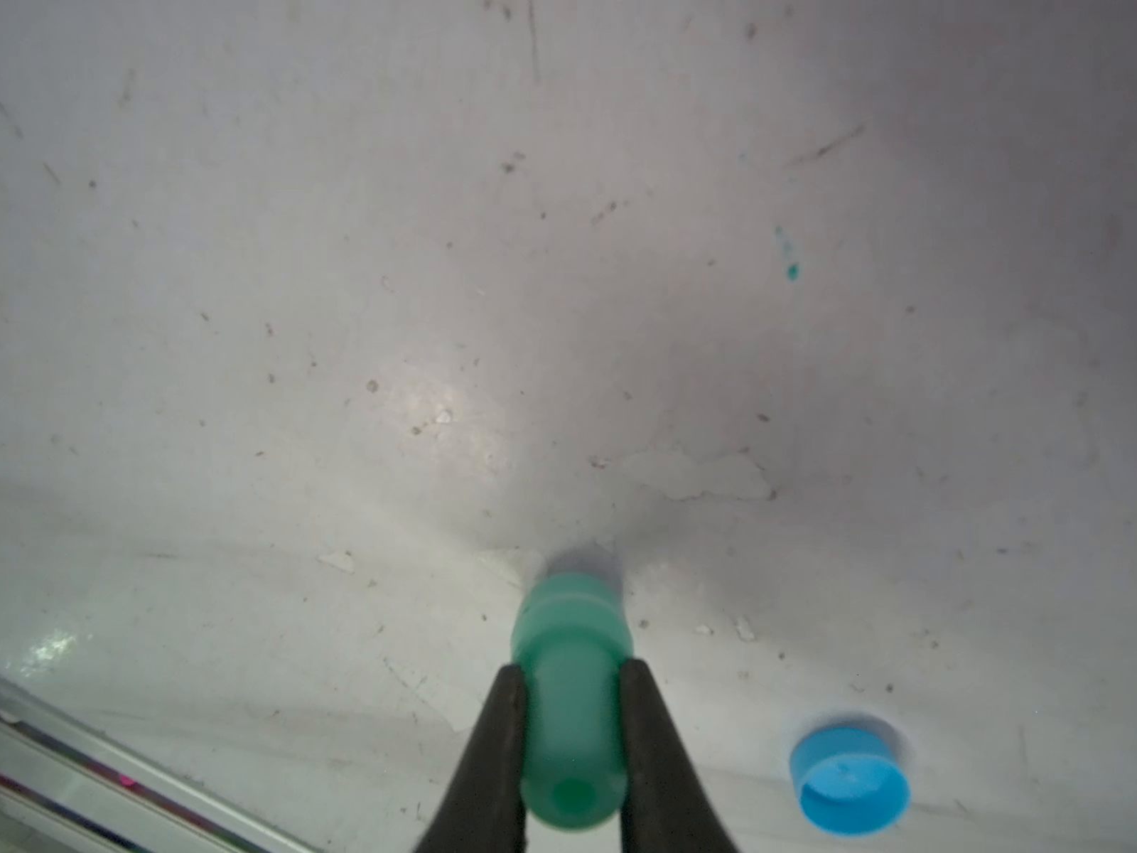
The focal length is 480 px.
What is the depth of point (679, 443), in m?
0.10
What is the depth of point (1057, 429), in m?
0.10
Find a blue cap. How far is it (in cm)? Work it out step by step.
Location: (849, 780)
Opposite edges: (799, 803), (894, 760)
Apparent size = √((894 - 799)² + (803 - 760)²) = 104 px
True size ≈ 2.6 cm
Depth = focal length × true size / apparent size = 480 × 2.6 / 104 = 12.0 cm
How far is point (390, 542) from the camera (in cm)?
11.9
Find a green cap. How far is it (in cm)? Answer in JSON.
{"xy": [570, 637], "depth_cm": 9.3}
